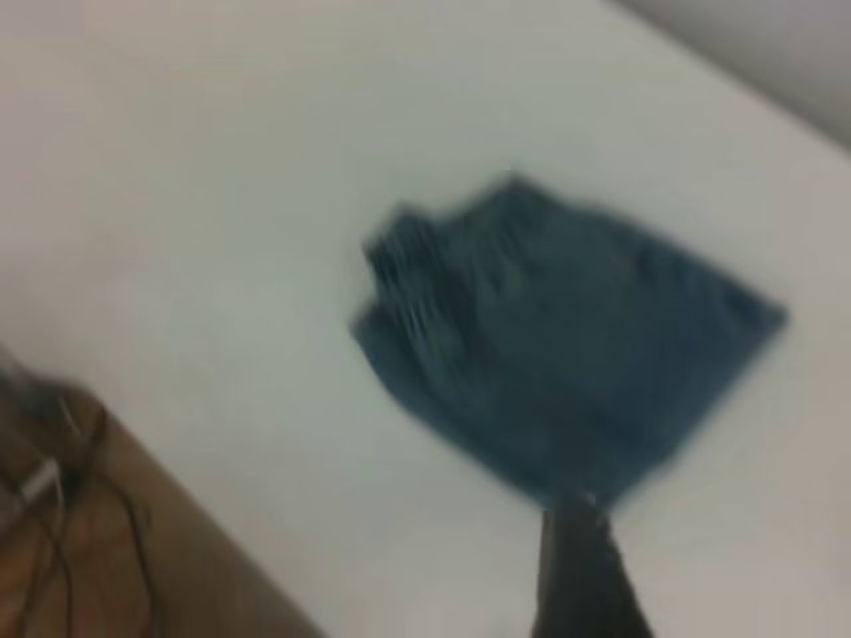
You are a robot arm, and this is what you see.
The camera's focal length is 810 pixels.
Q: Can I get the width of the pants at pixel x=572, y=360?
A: 28.4 centimeters.
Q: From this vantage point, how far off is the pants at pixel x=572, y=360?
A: 60.8 centimeters.
